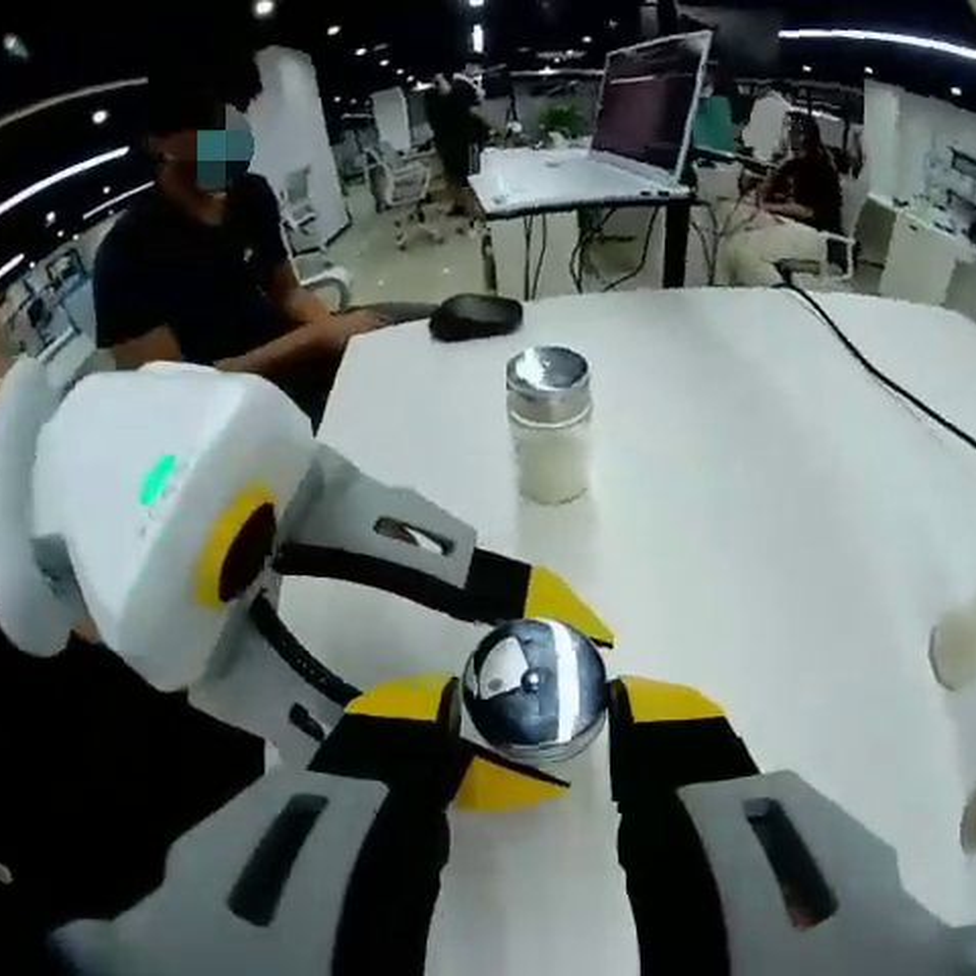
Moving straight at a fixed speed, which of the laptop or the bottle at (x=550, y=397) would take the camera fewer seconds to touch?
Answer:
the bottle
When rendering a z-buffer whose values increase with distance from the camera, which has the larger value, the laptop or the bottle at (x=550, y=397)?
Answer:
the laptop
